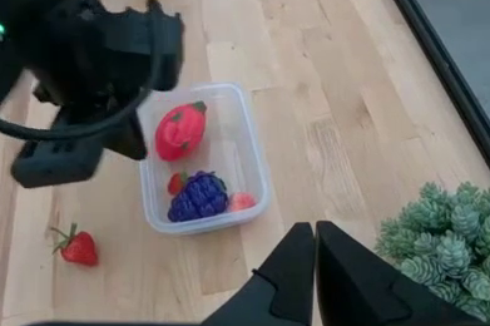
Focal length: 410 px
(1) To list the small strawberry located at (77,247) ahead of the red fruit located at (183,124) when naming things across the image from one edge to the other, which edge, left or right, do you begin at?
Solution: Left.
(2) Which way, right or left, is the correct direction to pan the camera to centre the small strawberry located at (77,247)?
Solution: Left.
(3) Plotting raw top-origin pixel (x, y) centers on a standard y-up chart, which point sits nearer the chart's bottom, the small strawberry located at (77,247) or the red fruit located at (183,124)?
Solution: The red fruit.
